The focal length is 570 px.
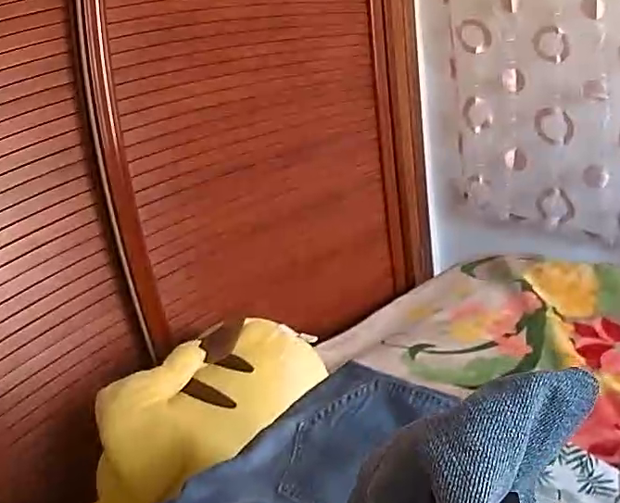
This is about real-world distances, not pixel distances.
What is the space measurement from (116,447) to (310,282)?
59.7 centimetres

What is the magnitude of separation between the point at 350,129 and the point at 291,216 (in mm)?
249

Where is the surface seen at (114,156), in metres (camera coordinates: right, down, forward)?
(-0.300, -0.152, 0.854)

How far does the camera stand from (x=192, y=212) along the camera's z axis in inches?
38.59

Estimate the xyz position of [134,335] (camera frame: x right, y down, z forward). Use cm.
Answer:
(-28.6, 12.2, 91.8)

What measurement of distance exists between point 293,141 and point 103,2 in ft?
1.562

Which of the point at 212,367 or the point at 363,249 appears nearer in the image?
the point at 212,367

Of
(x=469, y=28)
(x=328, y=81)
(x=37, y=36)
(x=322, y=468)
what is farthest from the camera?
(x=469, y=28)

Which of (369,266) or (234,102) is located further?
(369,266)

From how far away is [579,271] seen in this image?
1287 mm

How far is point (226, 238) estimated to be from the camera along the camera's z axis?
103.9 centimetres

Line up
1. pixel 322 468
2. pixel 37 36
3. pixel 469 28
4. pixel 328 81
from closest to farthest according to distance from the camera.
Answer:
pixel 322 468
pixel 37 36
pixel 328 81
pixel 469 28

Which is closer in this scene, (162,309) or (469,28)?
(162,309)

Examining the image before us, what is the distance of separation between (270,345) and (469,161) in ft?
5.360

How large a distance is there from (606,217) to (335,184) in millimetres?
1191

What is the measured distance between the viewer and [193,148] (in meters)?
0.965

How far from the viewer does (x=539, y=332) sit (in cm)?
108.9

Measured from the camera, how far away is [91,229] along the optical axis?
84.6 cm

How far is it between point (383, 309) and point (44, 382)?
2.454 feet

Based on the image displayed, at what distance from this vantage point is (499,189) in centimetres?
220.0

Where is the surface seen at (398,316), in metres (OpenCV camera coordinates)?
(0.187, 0.138, 1.233)

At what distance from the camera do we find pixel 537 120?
6.571ft

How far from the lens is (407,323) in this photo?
46.62 inches
